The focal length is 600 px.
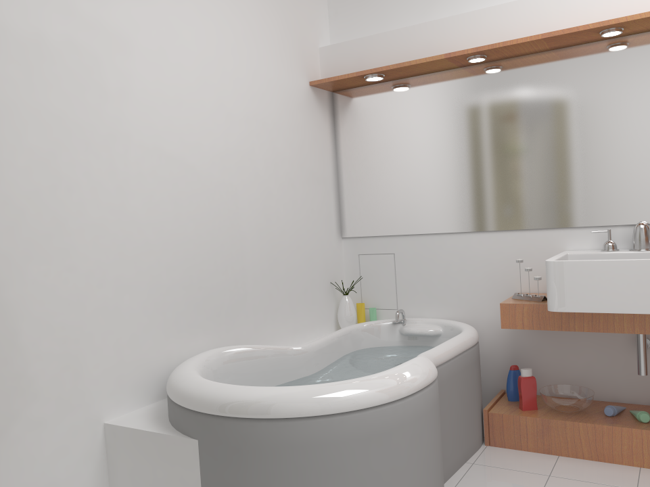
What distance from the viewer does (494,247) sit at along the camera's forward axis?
3224mm

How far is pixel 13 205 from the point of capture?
187 cm

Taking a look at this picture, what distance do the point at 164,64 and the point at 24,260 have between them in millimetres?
1005

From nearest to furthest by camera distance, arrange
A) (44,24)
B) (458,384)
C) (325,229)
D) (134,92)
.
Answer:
(44,24), (134,92), (458,384), (325,229)

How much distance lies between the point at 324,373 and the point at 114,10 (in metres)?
1.79

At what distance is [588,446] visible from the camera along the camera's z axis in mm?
2714

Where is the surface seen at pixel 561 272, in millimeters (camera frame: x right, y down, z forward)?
(998, 121, 2540)

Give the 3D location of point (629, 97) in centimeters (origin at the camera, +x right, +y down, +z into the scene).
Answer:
(143, -69, 285)

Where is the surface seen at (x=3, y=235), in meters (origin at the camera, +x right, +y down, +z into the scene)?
(-0.99, -0.02, 1.84)

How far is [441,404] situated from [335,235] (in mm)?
1365

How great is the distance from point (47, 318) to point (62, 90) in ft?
2.54

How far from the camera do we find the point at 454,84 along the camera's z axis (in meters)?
3.26

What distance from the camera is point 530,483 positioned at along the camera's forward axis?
99.2 inches

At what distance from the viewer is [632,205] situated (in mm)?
2872

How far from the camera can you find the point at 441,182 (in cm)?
334

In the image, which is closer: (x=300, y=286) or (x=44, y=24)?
(x=44, y=24)

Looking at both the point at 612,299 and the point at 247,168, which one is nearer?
the point at 612,299

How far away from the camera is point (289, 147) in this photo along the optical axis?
323cm

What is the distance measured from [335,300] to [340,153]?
2.92ft

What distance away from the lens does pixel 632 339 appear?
2.92m

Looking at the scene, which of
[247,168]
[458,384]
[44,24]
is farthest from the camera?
[247,168]

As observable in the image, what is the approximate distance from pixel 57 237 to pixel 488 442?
2183mm

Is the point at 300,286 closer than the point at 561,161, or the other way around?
the point at 561,161
